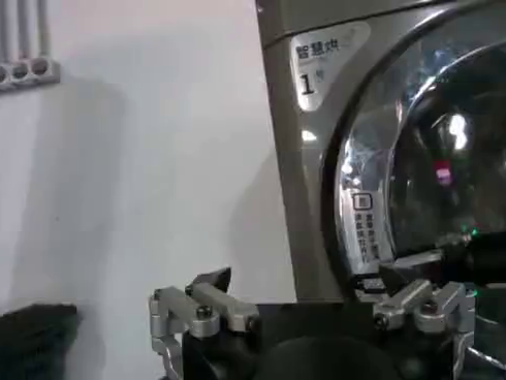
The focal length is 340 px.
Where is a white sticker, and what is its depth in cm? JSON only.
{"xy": [323, 49], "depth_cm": 51.4}
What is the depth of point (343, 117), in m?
0.50
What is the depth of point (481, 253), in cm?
29.9
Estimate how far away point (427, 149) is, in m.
0.50
